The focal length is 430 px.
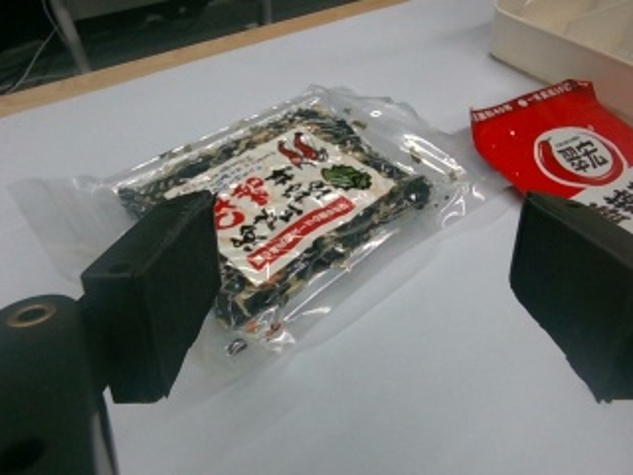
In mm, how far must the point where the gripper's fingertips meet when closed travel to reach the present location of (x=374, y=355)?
135

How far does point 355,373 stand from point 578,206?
15.1 cm

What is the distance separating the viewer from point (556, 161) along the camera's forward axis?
31.6cm

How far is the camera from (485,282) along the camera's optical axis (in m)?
0.255

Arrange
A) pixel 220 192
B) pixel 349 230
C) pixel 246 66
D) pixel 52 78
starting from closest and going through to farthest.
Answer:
pixel 349 230, pixel 220 192, pixel 246 66, pixel 52 78

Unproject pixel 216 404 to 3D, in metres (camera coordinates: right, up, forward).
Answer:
(-0.047, -0.080, 0.207)

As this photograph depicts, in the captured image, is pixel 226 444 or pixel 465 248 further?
pixel 465 248

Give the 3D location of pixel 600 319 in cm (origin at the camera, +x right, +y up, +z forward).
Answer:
(5.3, -1.5, 7.7)

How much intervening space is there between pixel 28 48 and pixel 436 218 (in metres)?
2.114

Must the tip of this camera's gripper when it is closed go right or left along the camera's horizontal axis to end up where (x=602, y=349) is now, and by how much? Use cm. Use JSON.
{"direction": "right", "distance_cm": 4.3}

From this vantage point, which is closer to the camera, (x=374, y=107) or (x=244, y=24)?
(x=374, y=107)

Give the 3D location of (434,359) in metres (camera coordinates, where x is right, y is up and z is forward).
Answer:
(0.062, -0.064, 0.222)

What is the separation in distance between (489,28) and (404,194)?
351 millimetres

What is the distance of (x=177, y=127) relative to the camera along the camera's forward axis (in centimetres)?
35.6

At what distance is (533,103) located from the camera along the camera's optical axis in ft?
1.163

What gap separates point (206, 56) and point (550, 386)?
1.448 ft

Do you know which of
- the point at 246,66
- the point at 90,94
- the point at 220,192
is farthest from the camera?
the point at 246,66

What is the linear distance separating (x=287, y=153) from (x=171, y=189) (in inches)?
3.32

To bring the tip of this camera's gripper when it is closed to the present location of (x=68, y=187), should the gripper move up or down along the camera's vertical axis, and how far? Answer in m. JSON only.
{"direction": "up", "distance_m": 0.028}

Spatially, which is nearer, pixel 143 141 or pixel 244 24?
pixel 143 141

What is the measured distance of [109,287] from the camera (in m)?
0.071

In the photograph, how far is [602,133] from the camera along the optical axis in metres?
0.345

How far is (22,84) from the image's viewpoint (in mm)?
1659

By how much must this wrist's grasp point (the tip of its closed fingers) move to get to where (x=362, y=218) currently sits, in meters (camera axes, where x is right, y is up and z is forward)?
(0.018, 0.007, 0.159)

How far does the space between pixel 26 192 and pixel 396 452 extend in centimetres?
25.7

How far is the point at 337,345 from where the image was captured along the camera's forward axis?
227 mm

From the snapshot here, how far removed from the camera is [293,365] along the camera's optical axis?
0.220 m
